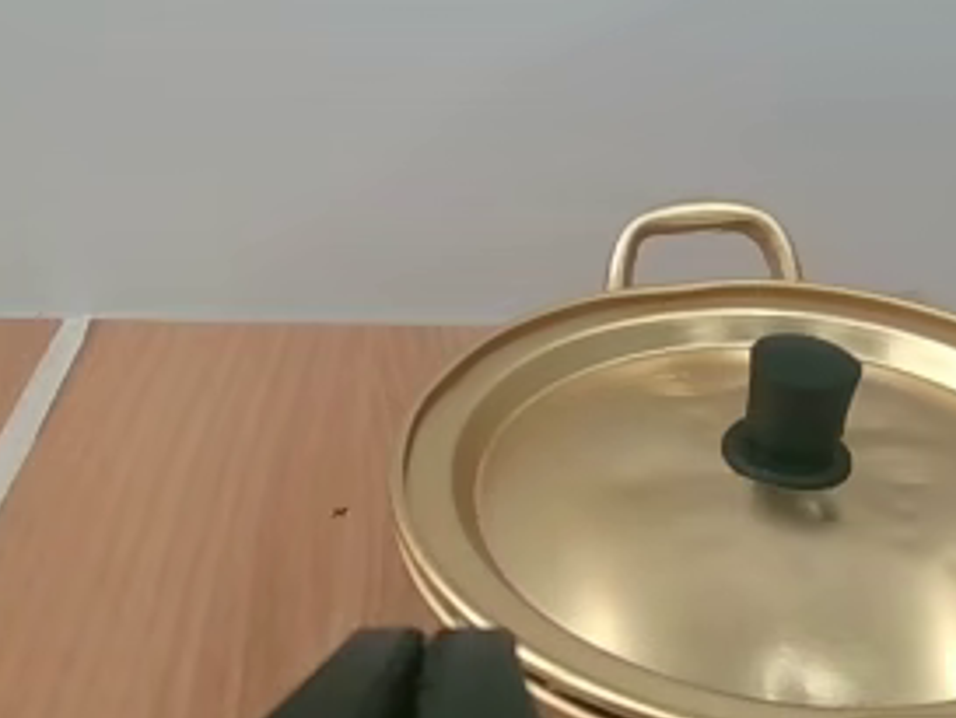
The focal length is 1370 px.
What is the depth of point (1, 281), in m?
0.48
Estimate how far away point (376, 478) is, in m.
0.41
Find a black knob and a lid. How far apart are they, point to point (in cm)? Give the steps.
Black knob: pixel (807, 380), depth ≈ 27.4 cm
Lid: pixel (775, 509), depth ≈ 27.2 cm
Gap in the image plane ≈ 2.7 cm
Depth gap = 27.4 - 27.2 = 0.2 cm
Distance = √(gap in the image plane² + depth gap²) = √(2.7² + 0.2²) = 2.7 cm
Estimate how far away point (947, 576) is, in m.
0.26
